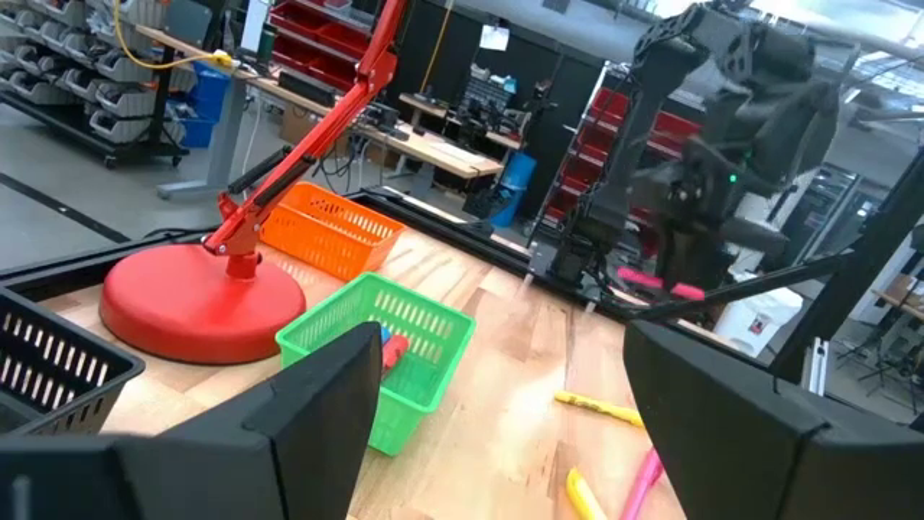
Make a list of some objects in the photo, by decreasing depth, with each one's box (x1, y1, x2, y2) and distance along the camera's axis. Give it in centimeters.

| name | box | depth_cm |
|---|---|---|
| red storage bin | [273, 35, 319, 75] | 531.7 |
| red storage bin | [309, 55, 355, 91] | 525.7 |
| red storage bin | [318, 22, 368, 59] | 517.4 |
| gray storage bin | [10, 72, 79, 105] | 269.5 |
| gray storage bin | [90, 110, 185, 143] | 261.8 |
| gray storage bin | [59, 68, 111, 103] | 257.1 |
| gray storage bin | [95, 84, 156, 118] | 256.1 |
| gray storage bin | [95, 49, 153, 82] | 248.5 |
| orange plastic basket | [261, 182, 406, 280] | 51.9 |
| yellow marker | [554, 390, 644, 428] | 48.5 |
| green plastic basket | [276, 273, 475, 456] | 43.9 |
| pink marker | [621, 448, 663, 520] | 40.9 |
| red desk lamp | [100, 0, 406, 364] | 36.4 |
| black plastic basket | [0, 287, 144, 435] | 25.0 |

